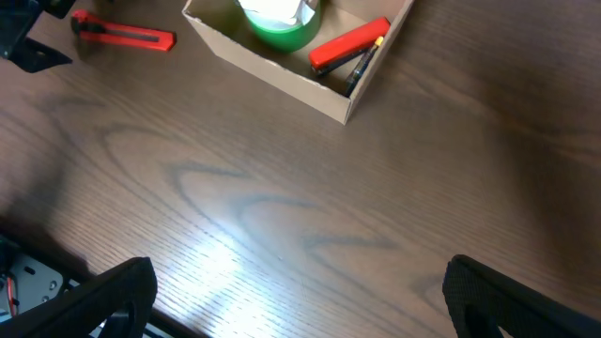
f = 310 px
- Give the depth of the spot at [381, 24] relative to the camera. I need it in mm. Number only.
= 346
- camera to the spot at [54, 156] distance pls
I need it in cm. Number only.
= 40.1
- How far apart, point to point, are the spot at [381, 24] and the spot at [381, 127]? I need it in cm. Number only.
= 11.6
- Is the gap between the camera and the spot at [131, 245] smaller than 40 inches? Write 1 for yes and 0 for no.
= 1
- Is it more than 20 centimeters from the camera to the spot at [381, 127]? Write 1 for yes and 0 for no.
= 1
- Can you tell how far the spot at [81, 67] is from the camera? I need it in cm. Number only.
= 40.8
